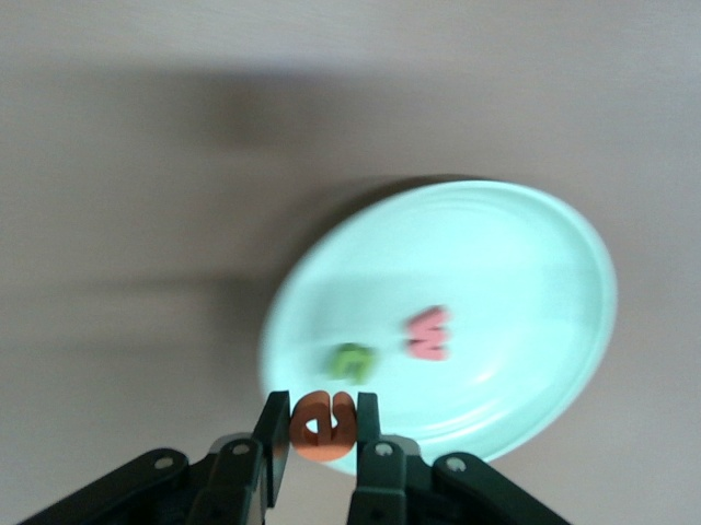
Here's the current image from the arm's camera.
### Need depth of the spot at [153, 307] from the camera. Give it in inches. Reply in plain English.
About 8.8in from the camera.

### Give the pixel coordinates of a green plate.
[527, 252]

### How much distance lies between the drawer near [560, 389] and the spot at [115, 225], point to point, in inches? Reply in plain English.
I'd need a view that shows the drawer, and this one doesn't.

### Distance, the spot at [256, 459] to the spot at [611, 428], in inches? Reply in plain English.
approx 12.7in

